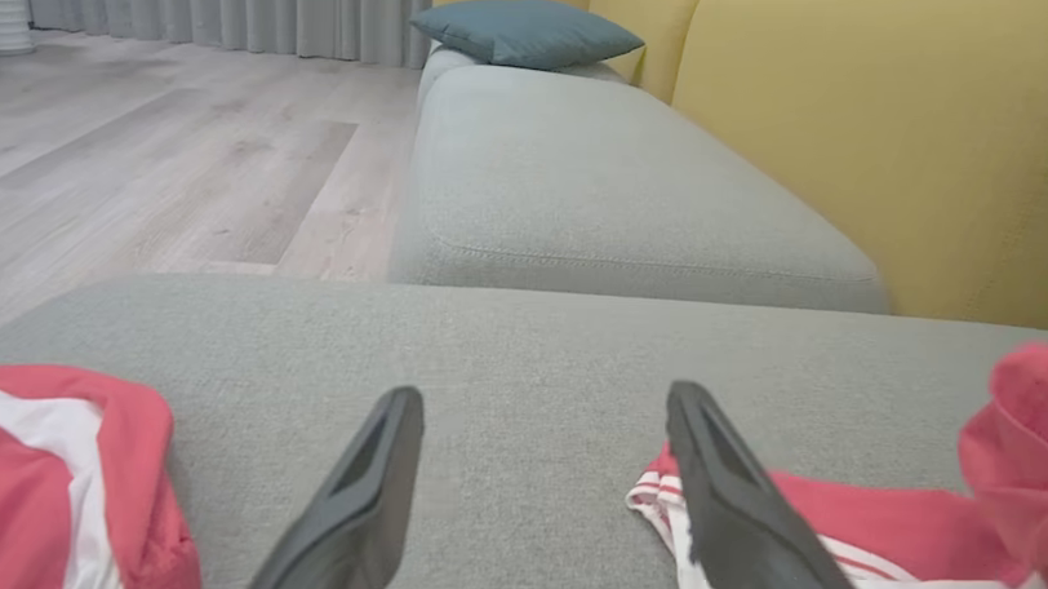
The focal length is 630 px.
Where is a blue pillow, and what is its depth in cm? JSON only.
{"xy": [522, 31], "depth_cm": 158.3}
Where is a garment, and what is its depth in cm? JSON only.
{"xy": [875, 530], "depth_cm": 25.9}
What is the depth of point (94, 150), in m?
1.690
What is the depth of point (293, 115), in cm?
226.8
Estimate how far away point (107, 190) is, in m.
1.471
